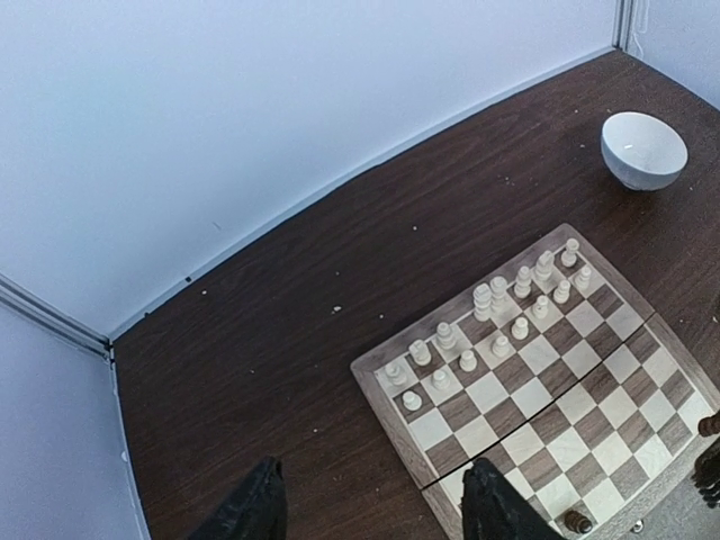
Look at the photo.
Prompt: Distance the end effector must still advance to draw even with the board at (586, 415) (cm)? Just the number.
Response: 15.1

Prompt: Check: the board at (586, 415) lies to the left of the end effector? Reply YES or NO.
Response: NO

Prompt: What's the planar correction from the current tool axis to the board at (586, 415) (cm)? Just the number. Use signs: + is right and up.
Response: [19.1, -14.1]

